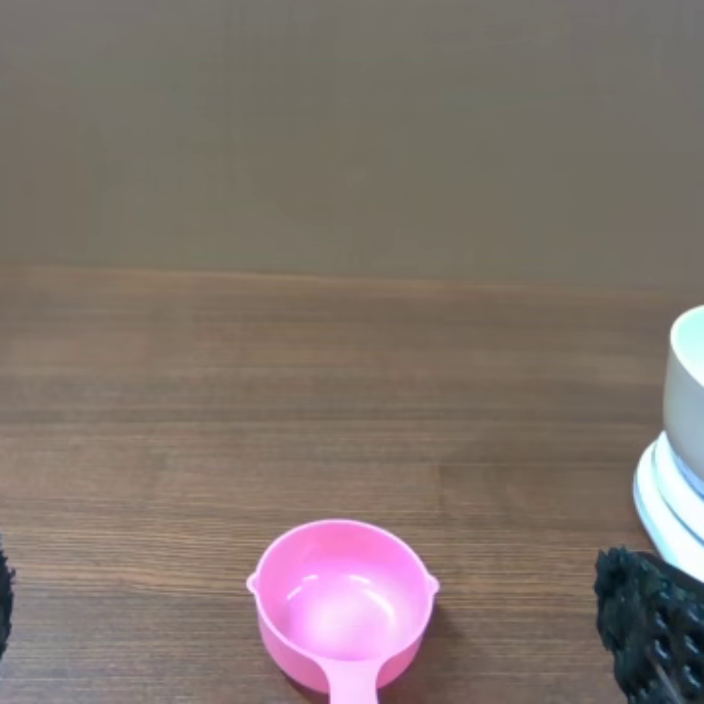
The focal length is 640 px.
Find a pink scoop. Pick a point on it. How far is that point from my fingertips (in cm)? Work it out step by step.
Where the fingertips would meet: pixel (314, 578), depth ~ 9.5 cm
Pink scoop: pixel (343, 585), depth ~ 29.2 cm
Forward = object depth - fingertip depth = 29.2 - 9.5 = 19.7 cm
Right of the fingertips ~ 1.1 cm
Down from the fingertips ~ 7.3 cm
Total distance = sqrt(forward**2 + right**2 + down**2) = sqrt(19.7**2 + 1.1**2 + 7.3**2) = 21.0 cm
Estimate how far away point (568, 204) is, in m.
0.590
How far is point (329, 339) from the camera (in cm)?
51.4
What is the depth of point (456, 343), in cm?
51.6
